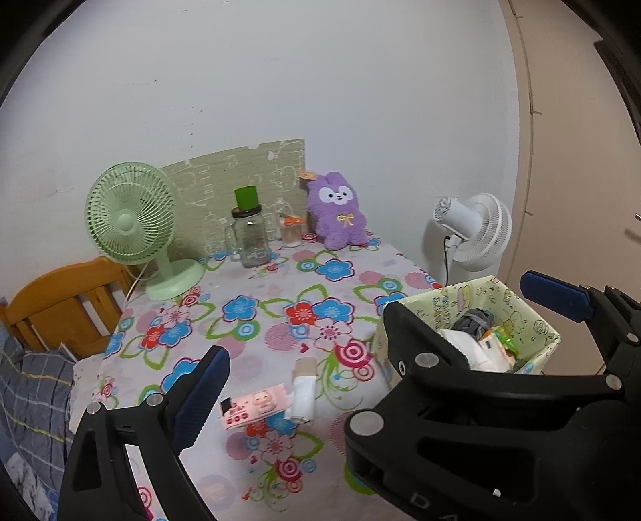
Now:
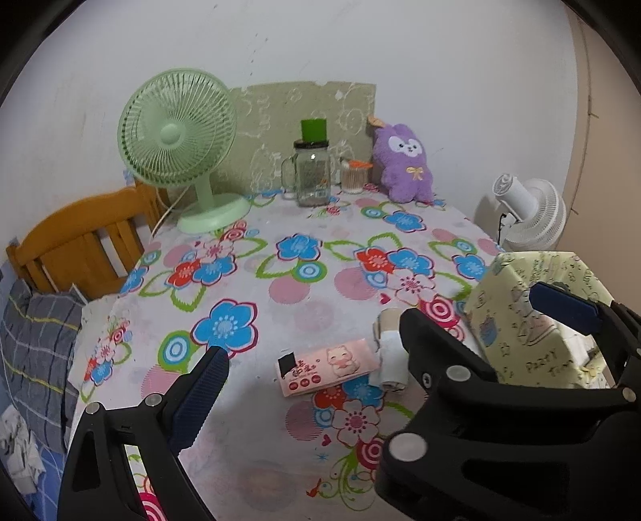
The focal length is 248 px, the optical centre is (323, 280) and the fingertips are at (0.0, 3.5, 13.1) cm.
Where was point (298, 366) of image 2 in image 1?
[233, 407]
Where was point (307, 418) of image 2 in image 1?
[241, 444]
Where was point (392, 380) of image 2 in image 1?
[298, 415]
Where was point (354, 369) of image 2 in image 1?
[272, 408]
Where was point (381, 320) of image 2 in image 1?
[296, 367]
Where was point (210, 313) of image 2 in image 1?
[173, 370]
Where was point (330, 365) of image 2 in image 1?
[255, 405]
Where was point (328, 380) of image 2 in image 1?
[253, 416]
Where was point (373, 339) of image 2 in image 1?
[291, 383]
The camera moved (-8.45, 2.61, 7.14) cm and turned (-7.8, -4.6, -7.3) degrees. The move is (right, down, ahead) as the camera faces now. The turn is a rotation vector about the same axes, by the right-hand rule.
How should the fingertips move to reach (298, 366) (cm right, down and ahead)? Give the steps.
In image 1: (233, 407)
Lens distortion: too large to triangulate
Estimated depth ≈ 22.1 cm
Right of the camera ≈ -2.3 cm
Down from the camera ≈ 8.1 cm
Offset = (right, down, depth) - fingertips = (-2.3, 8.1, 22.1) - (0.0, 3.5, 13.1) = (-2.3, 4.6, 9.0) cm
Would closing now pinch that exact spot? no
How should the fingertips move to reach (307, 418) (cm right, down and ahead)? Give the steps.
In image 1: (241, 444)
Lens distortion: too large to triangulate
Estimated depth ≈ 19.0 cm
Right of the camera ≈ -1.3 cm
Down from the camera ≈ 11.9 cm
Offset = (right, down, depth) - fingertips = (-1.3, 11.9, 19.0) - (0.0, 3.5, 13.1) = (-1.3, 8.4, 5.9) cm
Would closing now pinch that exact spot? no
